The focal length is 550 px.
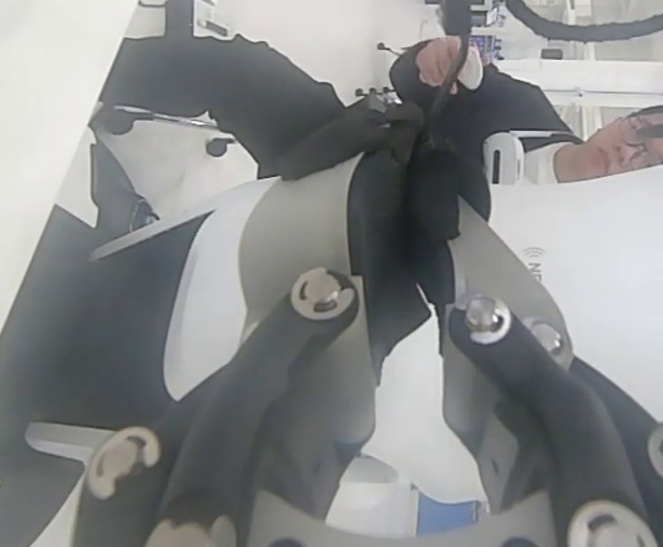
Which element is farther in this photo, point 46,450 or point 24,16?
point 46,450

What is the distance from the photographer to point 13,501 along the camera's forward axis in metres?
0.71

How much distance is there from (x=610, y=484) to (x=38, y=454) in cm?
69.9

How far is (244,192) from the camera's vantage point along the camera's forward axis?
0.43 m

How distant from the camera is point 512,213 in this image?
0.35 meters

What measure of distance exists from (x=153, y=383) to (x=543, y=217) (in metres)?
0.28

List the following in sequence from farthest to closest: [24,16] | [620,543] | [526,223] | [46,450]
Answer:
[46,450] > [526,223] > [24,16] > [620,543]

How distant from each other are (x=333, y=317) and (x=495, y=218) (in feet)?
0.92

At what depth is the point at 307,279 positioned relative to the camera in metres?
0.10

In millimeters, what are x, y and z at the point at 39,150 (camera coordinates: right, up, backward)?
(-149, 69, -311)

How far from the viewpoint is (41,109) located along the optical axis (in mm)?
306

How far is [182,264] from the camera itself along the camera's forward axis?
444mm

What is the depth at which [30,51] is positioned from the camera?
29.1 centimetres

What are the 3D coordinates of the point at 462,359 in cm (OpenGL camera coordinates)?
(2.2, -1.3, -8.9)

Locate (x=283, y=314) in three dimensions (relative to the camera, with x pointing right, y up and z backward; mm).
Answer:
(-7, -6, -97)

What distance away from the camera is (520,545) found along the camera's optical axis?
6.6 cm

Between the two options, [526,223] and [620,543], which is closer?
[620,543]

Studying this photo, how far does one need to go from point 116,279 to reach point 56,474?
26.8 centimetres

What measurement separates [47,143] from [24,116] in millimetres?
21

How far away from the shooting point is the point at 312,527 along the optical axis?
0.07m

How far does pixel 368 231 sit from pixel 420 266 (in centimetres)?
1.8

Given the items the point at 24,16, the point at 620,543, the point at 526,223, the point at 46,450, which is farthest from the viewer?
the point at 46,450
